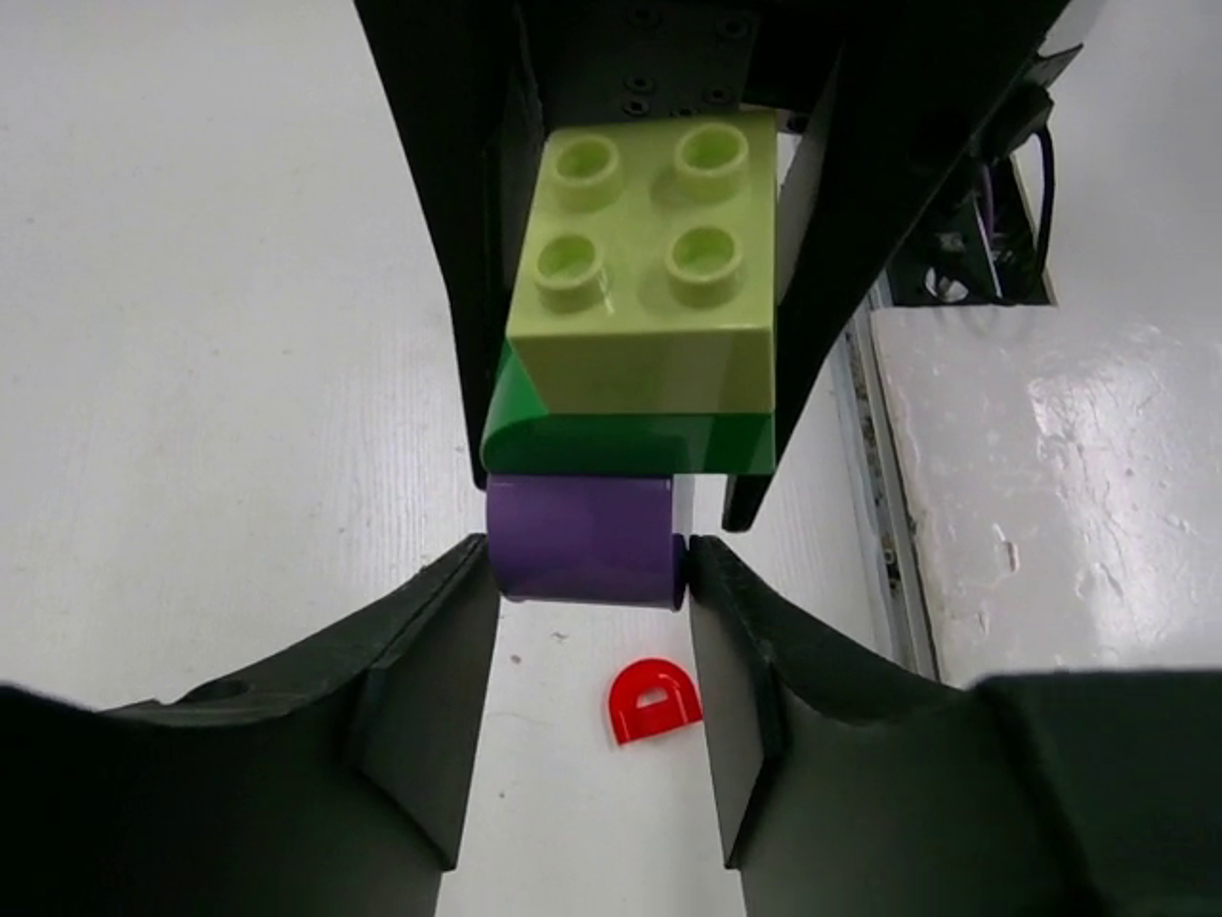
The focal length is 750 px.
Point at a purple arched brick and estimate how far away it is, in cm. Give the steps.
Pixel: (569, 539)
Edges: (490, 538), (683, 542)
Size in pixels = √((683 − 490)² + (542 − 538)²) = 193 px
True size ≈ 3.4 cm
Depth = focal length × true size / size in pixels = 750 × 3.4 / 193 = 13.2 cm
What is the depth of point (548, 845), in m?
0.39
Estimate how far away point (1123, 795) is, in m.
0.03
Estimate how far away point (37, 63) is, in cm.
53.3
